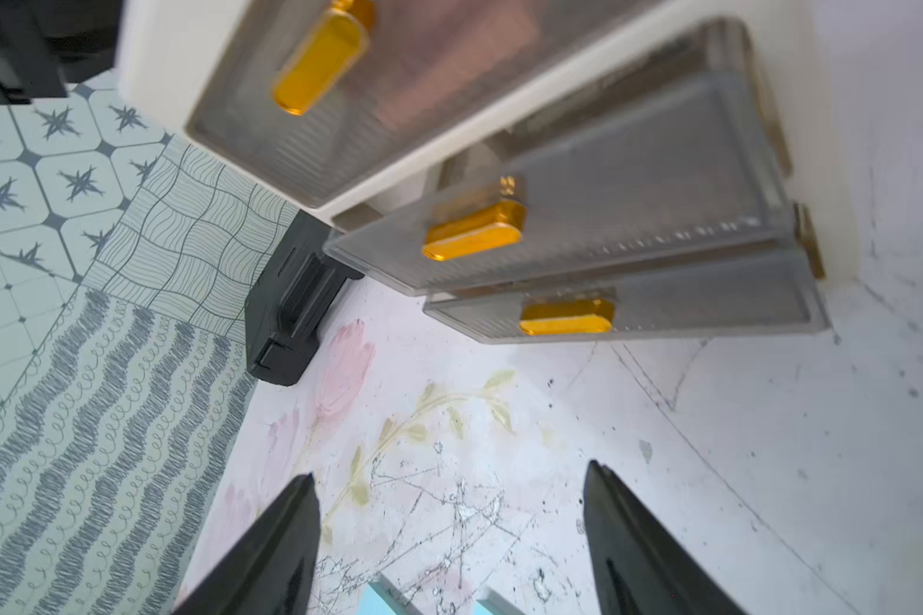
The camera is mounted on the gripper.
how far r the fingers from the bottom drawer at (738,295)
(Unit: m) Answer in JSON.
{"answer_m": 0.134}

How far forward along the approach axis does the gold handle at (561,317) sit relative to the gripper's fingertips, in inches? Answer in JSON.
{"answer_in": 3.9}

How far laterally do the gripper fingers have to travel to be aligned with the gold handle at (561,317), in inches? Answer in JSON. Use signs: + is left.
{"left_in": -2.1}

